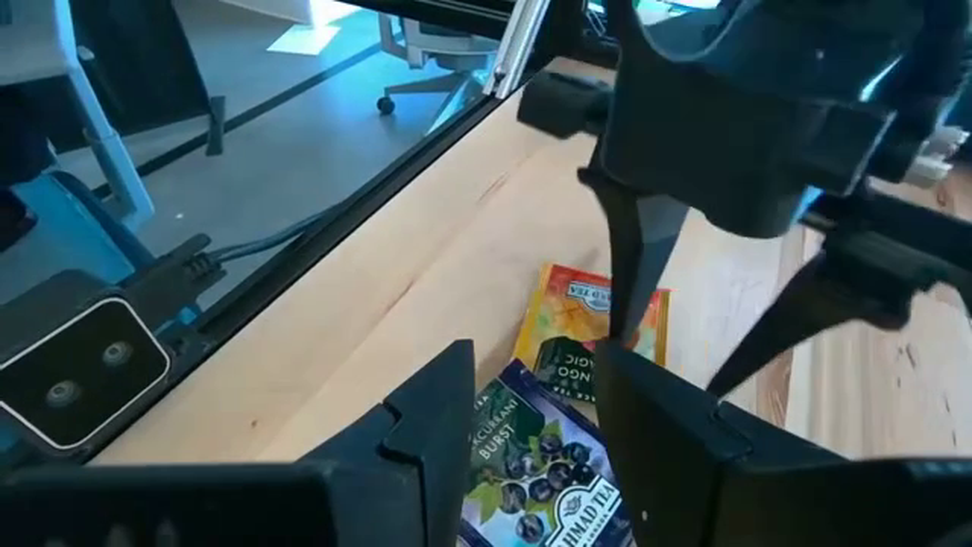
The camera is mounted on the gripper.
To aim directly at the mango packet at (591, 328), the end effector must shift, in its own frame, down.
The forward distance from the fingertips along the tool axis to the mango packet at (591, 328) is 11 cm.
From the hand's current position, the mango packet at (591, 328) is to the right.
